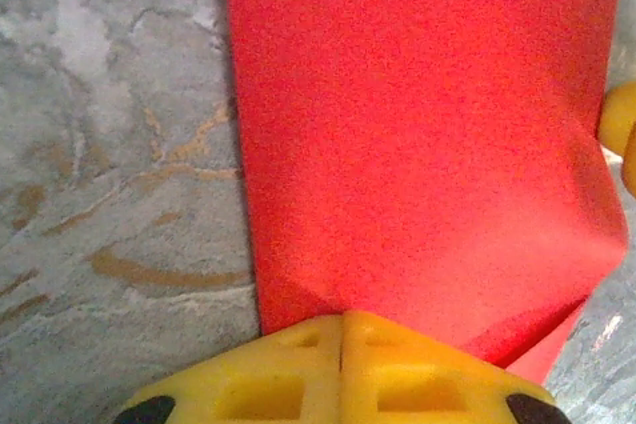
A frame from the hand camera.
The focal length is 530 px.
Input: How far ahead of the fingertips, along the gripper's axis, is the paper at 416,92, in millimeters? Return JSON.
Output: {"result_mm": 14}
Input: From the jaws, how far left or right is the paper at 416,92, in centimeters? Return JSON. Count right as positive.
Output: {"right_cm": 1.3}
